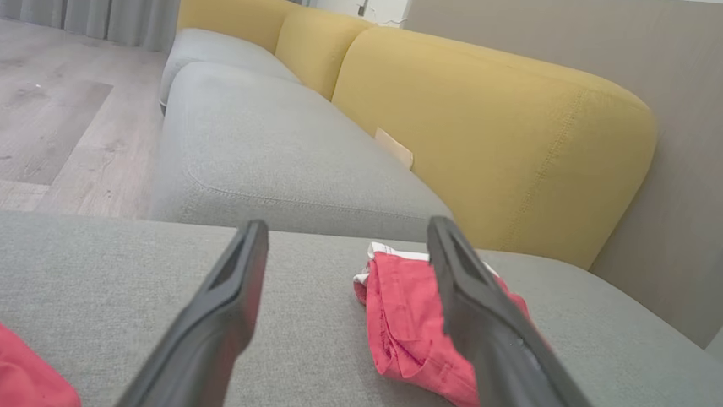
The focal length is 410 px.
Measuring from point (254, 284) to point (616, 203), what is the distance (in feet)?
3.113

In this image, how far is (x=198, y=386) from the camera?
2.47 inches

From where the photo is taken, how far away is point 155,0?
3120mm

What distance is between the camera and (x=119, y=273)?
32.0cm

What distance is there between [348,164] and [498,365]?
0.776m

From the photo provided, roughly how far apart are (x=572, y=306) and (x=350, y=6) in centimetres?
239.7

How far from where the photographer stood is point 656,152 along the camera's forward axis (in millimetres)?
870

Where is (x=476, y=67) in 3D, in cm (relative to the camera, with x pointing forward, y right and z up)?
(96.1, 26.8, 31.8)

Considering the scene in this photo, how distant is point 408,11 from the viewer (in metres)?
1.891

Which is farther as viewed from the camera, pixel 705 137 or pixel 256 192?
pixel 705 137

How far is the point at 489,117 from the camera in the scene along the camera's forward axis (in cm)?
88.3

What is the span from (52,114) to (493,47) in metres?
1.621

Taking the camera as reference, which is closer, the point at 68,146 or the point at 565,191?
the point at 565,191

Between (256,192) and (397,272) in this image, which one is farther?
(256,192)

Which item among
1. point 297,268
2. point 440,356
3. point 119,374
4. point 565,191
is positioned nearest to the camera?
point 119,374

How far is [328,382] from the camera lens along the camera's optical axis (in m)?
0.284

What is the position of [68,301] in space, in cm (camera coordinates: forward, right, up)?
(27.5, -20.3, -6.9)

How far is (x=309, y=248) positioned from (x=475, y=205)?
0.510 m

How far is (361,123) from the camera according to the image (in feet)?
4.645

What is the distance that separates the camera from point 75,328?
25.7cm

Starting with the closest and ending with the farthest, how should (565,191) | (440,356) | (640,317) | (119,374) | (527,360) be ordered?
(527,360) < (119,374) < (440,356) < (640,317) < (565,191)

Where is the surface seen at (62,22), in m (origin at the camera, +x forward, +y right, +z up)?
(2.941, -2.260, 1.375)

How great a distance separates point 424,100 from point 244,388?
0.962 meters
